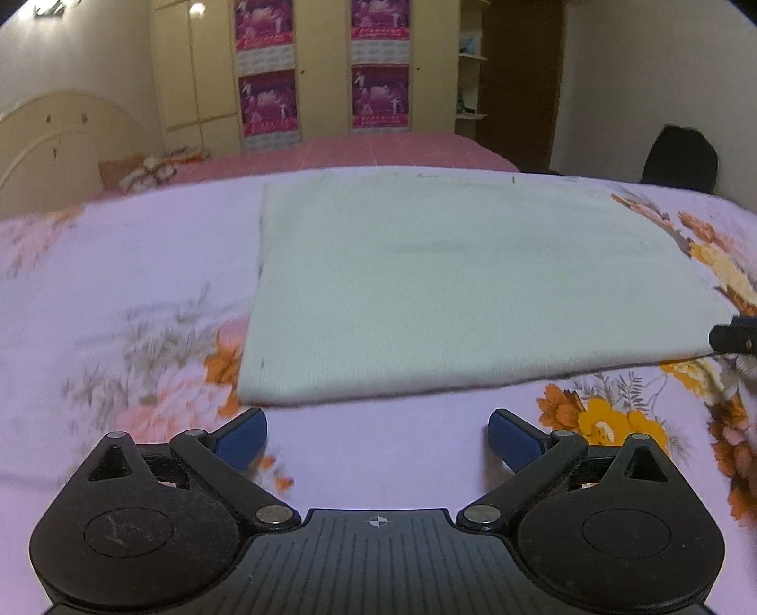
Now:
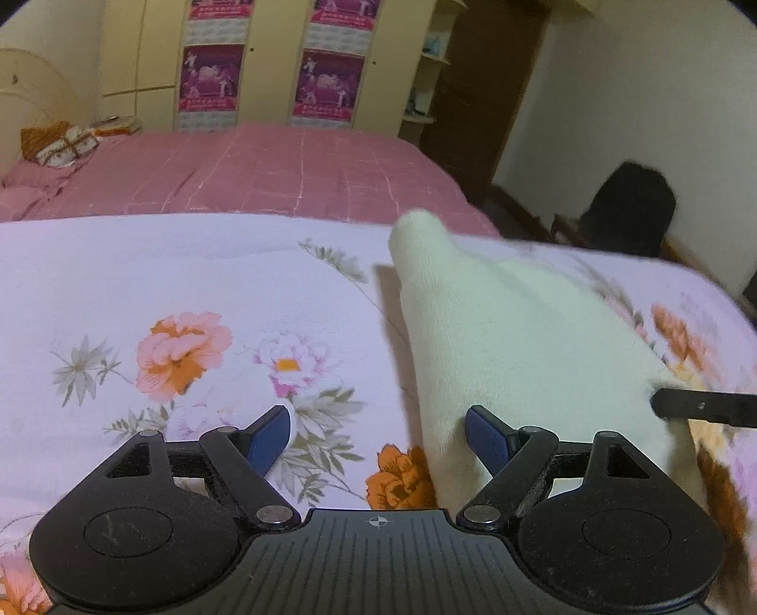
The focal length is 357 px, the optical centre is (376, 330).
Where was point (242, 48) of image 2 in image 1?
[293, 71]
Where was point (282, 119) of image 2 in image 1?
[344, 132]
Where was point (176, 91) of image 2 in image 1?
[239, 118]
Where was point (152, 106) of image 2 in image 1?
[219, 134]
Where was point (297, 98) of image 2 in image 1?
[355, 111]
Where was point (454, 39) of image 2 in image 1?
[485, 35]
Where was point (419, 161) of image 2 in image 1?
[477, 150]
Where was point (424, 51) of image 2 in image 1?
[461, 51]
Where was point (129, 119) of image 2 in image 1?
[198, 148]
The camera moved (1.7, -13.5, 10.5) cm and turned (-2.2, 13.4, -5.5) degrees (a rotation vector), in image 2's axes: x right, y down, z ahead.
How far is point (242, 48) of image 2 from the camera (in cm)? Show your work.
Match in image 1: (293, 71)
Lens distortion: too large to triangulate
Estimated depth ≈ 139.8 cm
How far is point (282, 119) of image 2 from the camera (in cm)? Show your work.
Match in image 1: (344, 132)
Lens distortion: too large to triangulate
Estimated depth ≈ 180.1 cm
